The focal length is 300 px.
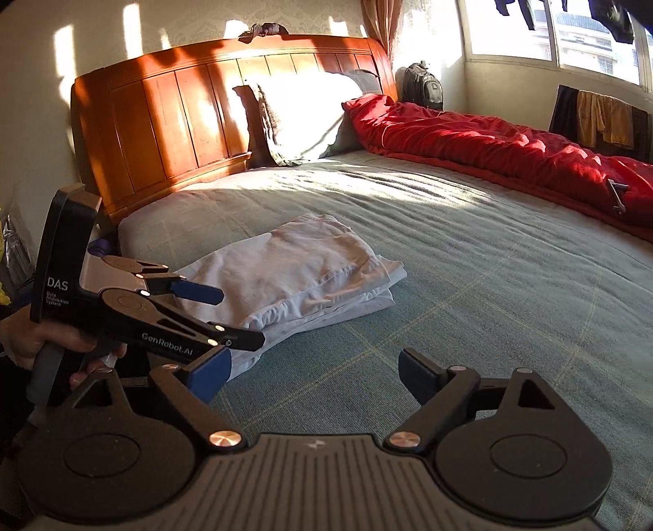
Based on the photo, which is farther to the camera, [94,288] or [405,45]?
[405,45]

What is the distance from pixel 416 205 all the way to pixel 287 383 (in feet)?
1.552

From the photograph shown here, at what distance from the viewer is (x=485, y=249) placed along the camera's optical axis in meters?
0.432

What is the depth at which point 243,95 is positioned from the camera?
3.232 feet

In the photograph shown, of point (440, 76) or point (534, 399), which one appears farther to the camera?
point (440, 76)

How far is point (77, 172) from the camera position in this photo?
0.803 metres

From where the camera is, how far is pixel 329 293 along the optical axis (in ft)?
1.196

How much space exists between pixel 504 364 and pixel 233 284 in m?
0.338

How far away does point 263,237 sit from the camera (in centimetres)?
50.9

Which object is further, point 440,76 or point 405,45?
point 440,76

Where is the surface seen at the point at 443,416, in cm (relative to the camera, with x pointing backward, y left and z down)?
(-6.4, -3.1, 3.3)

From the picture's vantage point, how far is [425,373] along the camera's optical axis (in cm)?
10.5

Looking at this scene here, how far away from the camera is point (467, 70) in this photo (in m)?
1.875

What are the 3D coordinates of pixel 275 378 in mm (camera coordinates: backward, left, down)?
(-284, 39, 95)

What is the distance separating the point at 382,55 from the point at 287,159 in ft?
3.042

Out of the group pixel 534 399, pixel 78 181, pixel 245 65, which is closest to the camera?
pixel 534 399

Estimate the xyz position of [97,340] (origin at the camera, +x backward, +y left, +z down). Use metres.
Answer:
(-0.176, 0.158, 0.043)

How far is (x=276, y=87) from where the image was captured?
3.201ft

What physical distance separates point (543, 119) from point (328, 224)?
2222 millimetres

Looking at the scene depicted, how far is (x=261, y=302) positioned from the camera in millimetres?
350

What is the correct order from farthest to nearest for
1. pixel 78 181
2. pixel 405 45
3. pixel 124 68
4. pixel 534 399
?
pixel 405 45 → pixel 78 181 → pixel 124 68 → pixel 534 399

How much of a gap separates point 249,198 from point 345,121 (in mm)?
638

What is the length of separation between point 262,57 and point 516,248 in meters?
1.150
